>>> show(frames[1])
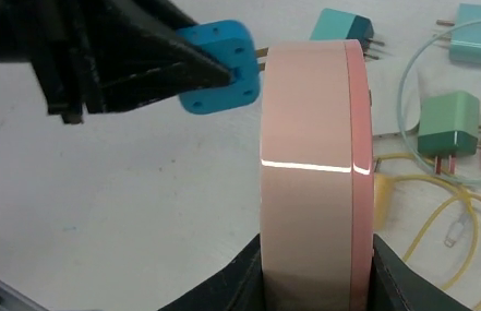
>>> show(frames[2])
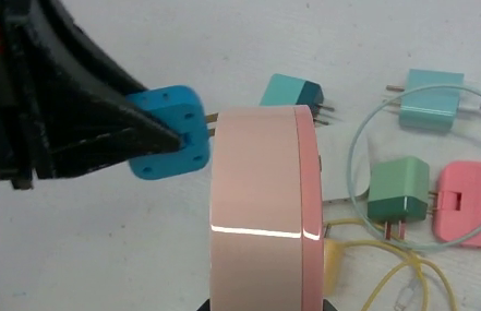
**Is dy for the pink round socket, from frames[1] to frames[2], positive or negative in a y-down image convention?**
Positive.

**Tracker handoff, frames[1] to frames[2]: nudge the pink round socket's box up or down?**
Down.

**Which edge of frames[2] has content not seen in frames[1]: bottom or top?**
Top.

